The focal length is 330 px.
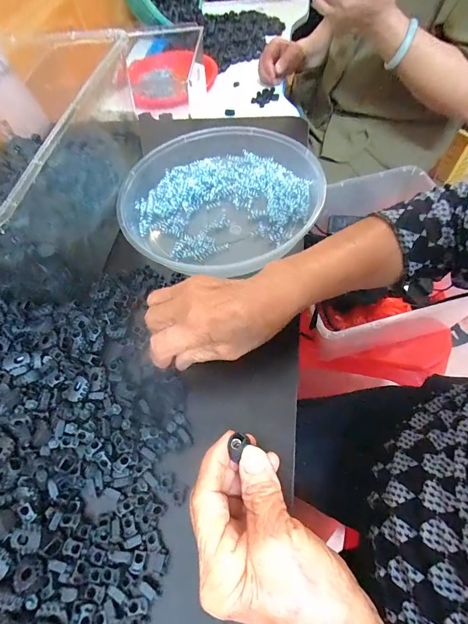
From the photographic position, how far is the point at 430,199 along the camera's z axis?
0.295 meters

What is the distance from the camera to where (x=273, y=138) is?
42.5 centimetres

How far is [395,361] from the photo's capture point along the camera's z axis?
0.570m

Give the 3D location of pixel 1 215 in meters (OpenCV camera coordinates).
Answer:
(-0.157, -0.065, 0.222)

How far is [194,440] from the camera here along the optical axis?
0.276m

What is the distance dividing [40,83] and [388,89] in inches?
25.87

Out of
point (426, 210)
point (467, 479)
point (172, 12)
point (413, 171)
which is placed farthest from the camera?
point (172, 12)

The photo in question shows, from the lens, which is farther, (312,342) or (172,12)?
(172,12)

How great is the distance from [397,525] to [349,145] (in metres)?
0.748

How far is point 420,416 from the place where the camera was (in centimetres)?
33.4

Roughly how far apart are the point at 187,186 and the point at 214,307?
23.9cm

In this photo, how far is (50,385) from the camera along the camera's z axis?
0.936 ft

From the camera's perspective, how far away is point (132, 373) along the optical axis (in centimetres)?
30.3

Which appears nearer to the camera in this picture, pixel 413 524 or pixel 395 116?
pixel 413 524

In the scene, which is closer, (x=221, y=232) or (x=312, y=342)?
(x=221, y=232)

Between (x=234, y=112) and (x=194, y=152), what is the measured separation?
0.338 metres

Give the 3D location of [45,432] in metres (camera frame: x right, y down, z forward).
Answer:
(-0.151, 0.097, 0.263)

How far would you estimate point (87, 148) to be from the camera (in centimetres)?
36.4

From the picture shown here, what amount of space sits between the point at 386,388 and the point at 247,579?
14.52 inches

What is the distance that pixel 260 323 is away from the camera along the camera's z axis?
0.251 m

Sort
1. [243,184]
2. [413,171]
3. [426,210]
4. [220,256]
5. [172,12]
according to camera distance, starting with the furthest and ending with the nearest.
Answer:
[172,12], [413,171], [243,184], [220,256], [426,210]

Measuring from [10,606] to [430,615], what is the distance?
285 mm

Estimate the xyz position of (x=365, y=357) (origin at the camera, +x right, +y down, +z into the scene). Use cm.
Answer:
(23.4, 8.2, 58.3)
